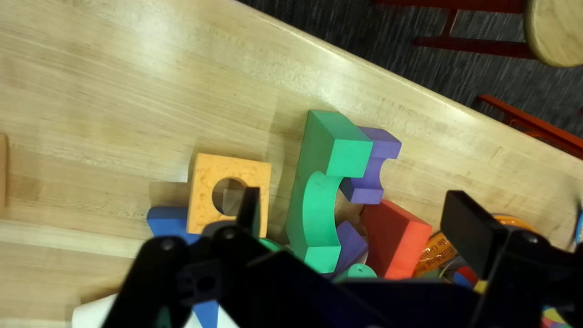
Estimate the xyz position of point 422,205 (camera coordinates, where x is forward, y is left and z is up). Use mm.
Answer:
(451, -175, -56)

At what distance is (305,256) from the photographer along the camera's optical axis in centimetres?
33.6

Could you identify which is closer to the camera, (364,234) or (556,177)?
(364,234)

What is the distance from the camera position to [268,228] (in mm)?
402

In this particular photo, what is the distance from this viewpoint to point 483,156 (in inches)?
17.17

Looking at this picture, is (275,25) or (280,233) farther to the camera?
(280,233)

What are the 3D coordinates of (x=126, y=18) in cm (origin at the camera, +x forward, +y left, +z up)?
(27.3, 13.5, 11.9)

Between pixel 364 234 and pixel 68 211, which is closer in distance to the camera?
pixel 68 211

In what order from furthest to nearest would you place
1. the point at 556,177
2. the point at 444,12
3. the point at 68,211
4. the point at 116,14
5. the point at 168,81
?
the point at 444,12, the point at 556,177, the point at 68,211, the point at 168,81, the point at 116,14

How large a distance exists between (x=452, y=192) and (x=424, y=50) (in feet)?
4.563

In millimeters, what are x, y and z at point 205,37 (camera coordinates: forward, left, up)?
(294, 77, 112)

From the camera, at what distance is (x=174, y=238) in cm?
10.8

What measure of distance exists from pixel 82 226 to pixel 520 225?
1.881 ft

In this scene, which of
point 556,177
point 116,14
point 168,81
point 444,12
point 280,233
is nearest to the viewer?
point 116,14

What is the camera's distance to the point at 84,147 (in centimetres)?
31.0

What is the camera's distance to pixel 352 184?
36.2cm

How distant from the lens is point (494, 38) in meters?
1.425

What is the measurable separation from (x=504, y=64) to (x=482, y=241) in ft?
5.542

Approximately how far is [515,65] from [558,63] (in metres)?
0.869

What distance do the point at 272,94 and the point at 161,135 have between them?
0.115 meters

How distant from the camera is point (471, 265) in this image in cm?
13.6

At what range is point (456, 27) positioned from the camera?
1.363 m

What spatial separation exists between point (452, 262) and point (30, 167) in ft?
1.652
